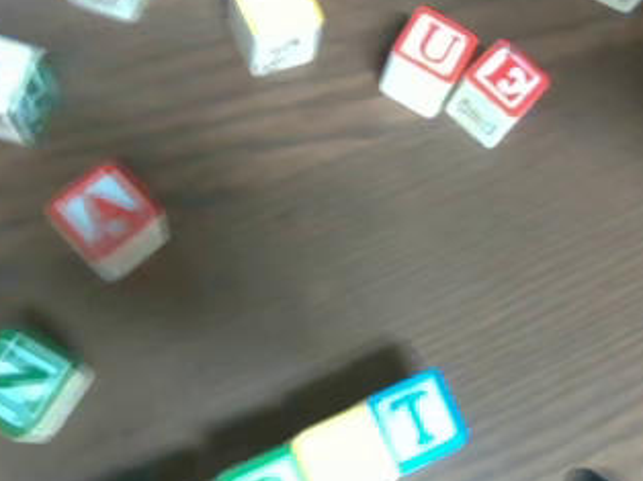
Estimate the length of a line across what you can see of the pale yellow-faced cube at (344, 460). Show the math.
True size ≈ 3.1 cm
Edges: (306, 478), (384, 442)
Apparent size = √((384 − 306)² + (478 − 442)²) = 86 px
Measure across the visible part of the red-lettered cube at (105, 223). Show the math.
True size ≈ 3.3 cm
Edges: (76, 250), (143, 190)
Apparent size = √((143 − 76)² + (250 − 190)²) = 90 px
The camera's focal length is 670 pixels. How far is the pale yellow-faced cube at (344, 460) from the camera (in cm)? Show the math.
Depth = focal length × true size / apparent size = 670 × 3.1 / 86 = 24.2 cm
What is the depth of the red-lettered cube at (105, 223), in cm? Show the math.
Depth = focal length × true size / apparent size = 670 × 3.3 / 90 = 24.6 cm
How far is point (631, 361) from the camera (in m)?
0.301
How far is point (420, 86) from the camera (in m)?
0.297
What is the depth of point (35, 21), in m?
0.292
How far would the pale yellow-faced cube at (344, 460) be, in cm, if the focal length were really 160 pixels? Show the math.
Depth = focal length × true size / apparent size = 160 × 3.1 / 86 = 5.8 cm
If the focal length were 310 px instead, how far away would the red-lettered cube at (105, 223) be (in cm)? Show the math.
Depth = focal length × true size / apparent size = 310 × 3.3 / 90 = 11.4 cm
